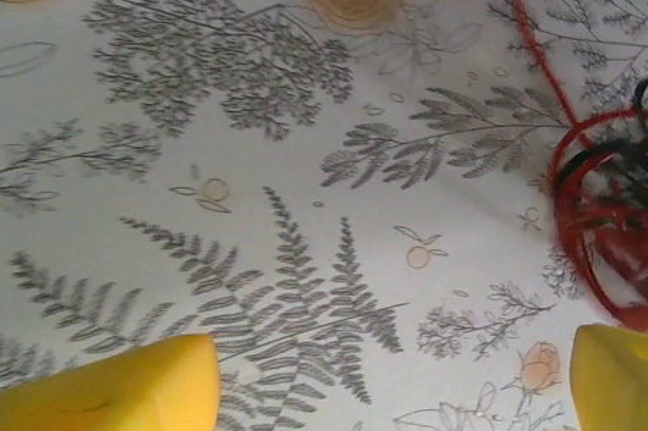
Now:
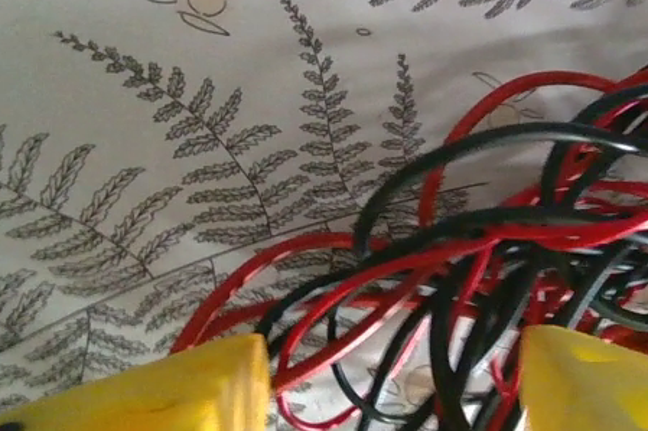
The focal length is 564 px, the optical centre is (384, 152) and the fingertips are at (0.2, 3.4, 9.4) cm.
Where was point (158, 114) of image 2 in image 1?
[183, 266]
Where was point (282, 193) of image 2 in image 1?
[263, 316]
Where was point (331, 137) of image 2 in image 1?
[297, 276]
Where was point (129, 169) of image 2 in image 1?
[164, 303]
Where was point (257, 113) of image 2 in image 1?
[247, 262]
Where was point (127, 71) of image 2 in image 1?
[165, 239]
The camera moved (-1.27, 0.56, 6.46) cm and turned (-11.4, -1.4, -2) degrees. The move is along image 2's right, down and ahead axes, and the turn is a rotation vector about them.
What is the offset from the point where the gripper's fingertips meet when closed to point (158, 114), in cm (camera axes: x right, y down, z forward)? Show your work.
Match in image 1: (183, 266)
Lens distortion: small
Without the rotation = (183, 266) rotated by (11.4, 1.4, 2) degrees = (200, 145)
Shift in x = 200 - 158 = 42 px
Pixels from centre = 200 - 384 = -184 px
Depth = (focal length * move right - pixels from centre * move ahead) / shift = (564 * (-1.27) - (-184) * 6.46) / 42 = (-716.28 - (-1188.64)) / 42 = 472.36 / 42 = 11.2 cm
Right of the camera = (x - centre x) * depth / focal length = (158 - 384) * 11.2 / 564 = -4.5 cm
Down from the camera = (y - centre y) * depth / focal length = (114 - 152) * 11.2 / 564 = -0.8 cm
Offset = (right, down, depth) - fingertips = (-4.5, -0.8, 11.2) - (0.2, 3.4, 9.4) = (-4.7, -4.2, 1.8) cm
Would the fingertips close on that exact spot? no
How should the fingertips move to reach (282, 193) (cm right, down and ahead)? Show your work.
Match in image 1: (263, 316)
Lens distortion: small
Without the rotation = (263, 316) rotated by (11.4, 1.4, 2) degrees = (278, 195)
Shift in x = 278 - 282 = -4 px, too small to triangulate
Depth ≈ 12.0 cm
Right of the camera = (x - centre x) * depth / focal length = (282 - 384) * 12.0 / 564 = -2.2 cm
Down from the camera = (y - centre y) * depth / focal length = (193 - 152) * 12.0 / 564 = 0.9 cm
Offset = (right, down, depth) - fingertips = (-2.2, 0.9, 12.0) - (0.2, 3.4, 9.4) = (-2.4, -2.5, 2.6) cm
Would the fingertips close on that exact spot? no
